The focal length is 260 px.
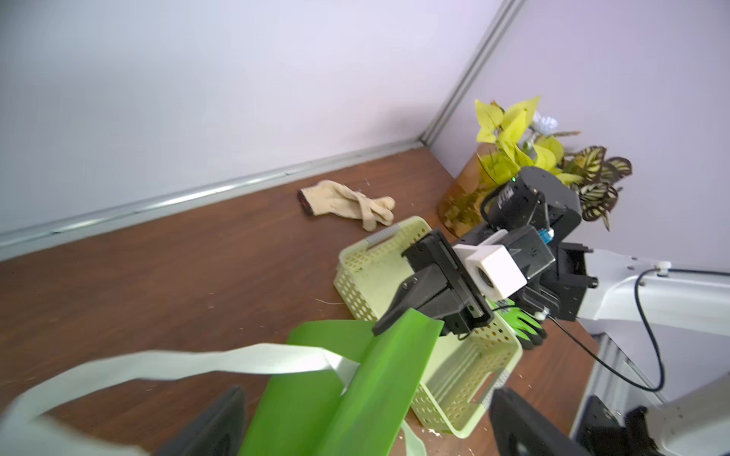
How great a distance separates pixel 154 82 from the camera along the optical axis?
0.310m

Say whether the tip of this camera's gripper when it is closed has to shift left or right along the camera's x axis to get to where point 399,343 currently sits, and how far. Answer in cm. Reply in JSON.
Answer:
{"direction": "right", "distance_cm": 2.5}

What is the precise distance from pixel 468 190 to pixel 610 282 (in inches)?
14.17

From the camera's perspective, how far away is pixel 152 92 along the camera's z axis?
31.6cm

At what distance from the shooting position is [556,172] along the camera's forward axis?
1.496 feet

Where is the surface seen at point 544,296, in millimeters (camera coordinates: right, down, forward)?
(190, 49, 270)

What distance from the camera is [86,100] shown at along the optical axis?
0.937ft

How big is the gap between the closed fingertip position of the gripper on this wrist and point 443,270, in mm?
163

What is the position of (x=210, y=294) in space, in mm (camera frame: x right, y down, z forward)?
(-231, 66, 382)

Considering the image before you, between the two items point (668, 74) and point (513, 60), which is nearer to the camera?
point (668, 74)

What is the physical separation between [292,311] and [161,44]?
35.3cm

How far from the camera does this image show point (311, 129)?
0.529m

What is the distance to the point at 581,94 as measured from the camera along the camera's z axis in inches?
20.81

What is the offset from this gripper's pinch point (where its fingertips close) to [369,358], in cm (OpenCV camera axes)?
(0.3, 2.8, 9.8)

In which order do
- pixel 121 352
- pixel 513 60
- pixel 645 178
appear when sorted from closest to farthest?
pixel 121 352 → pixel 645 178 → pixel 513 60

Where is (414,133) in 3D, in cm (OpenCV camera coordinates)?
(15.5, -32.8, 79.1)

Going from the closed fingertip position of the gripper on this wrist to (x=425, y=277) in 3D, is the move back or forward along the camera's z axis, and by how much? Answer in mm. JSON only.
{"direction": "forward", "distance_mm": 139}

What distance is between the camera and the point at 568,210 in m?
0.237

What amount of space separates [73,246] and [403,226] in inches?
19.50

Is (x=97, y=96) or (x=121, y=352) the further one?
(x=121, y=352)

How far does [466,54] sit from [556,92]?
0.749 ft

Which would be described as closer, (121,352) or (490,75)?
(121,352)

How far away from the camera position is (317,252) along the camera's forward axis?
48.0 centimetres

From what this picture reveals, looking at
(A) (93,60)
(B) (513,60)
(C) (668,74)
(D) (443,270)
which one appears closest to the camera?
(D) (443,270)

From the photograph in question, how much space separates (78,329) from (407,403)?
407 millimetres

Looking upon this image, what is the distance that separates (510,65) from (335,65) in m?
0.434

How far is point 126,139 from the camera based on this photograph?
0.338 metres
